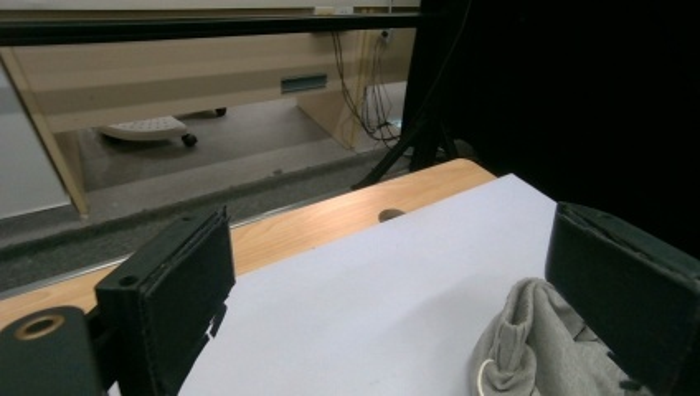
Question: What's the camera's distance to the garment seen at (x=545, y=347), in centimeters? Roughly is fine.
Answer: About 27 cm

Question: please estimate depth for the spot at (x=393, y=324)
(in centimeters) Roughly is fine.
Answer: About 37 cm

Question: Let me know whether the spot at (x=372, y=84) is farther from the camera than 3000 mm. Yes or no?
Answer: No

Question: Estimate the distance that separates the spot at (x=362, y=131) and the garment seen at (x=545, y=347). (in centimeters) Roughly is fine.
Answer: About 171 cm

